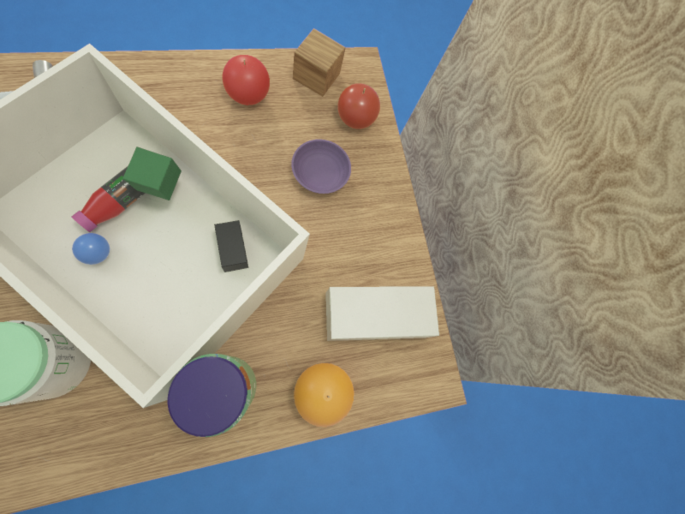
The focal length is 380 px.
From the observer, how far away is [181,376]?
375 millimetres

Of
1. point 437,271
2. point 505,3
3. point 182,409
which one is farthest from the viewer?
point 437,271

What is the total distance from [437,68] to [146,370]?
2.618 feet

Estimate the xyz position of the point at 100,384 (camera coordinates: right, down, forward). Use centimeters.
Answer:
(-31.6, 16.6, 49.1)

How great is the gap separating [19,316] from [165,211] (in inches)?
9.00

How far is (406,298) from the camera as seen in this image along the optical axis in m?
0.55

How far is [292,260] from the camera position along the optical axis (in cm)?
50.7

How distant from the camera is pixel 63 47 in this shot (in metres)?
1.45

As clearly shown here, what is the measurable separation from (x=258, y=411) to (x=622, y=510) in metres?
1.54

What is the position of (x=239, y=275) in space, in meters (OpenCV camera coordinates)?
(-0.153, 0.027, 0.556)

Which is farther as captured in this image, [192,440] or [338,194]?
[338,194]

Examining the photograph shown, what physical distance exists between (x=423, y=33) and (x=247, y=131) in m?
1.53

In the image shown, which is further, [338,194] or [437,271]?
[437,271]

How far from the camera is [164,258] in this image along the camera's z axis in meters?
0.55

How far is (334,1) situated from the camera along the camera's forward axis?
1.74 meters

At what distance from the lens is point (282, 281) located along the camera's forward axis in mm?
566

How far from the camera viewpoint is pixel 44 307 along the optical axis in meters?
0.40
